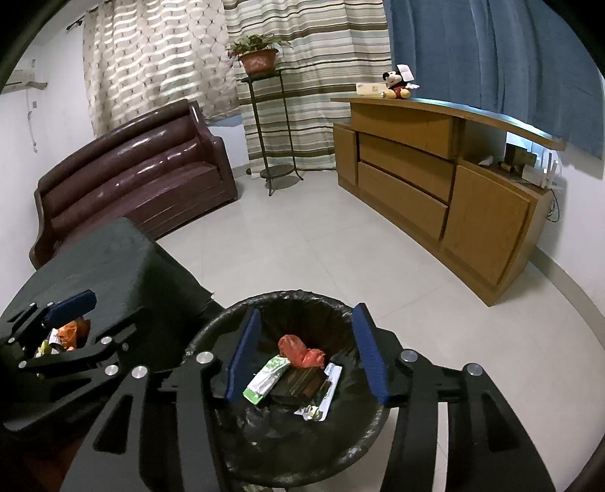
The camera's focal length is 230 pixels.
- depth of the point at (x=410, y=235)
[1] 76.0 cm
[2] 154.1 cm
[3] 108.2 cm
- [3] 108.2 cm
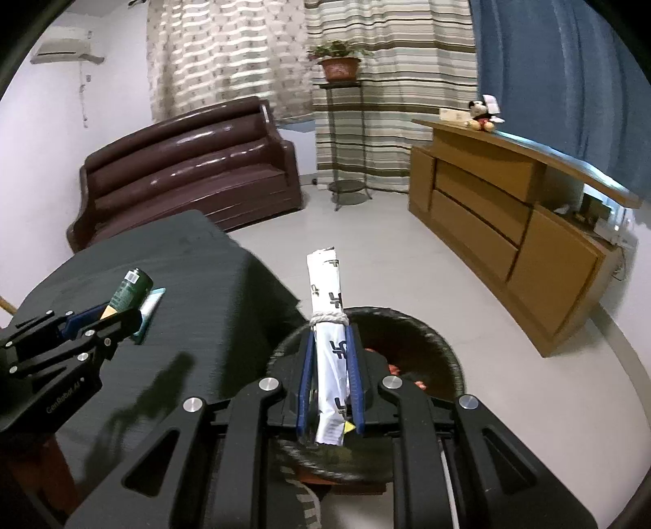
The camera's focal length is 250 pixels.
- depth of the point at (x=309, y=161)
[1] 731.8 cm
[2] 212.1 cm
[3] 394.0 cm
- [2] 212.1 cm
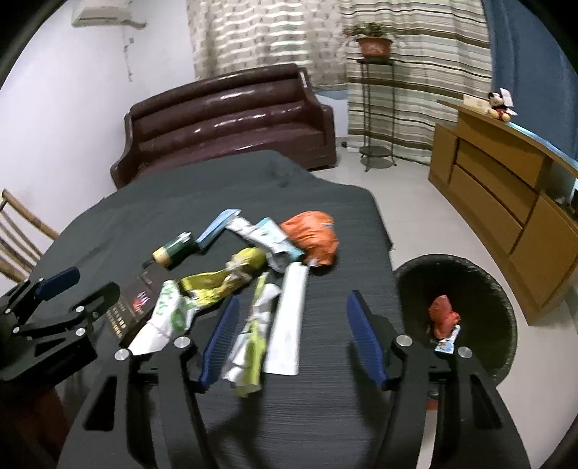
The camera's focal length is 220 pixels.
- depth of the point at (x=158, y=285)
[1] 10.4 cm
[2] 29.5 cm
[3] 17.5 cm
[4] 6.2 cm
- [3] 17.5 cm
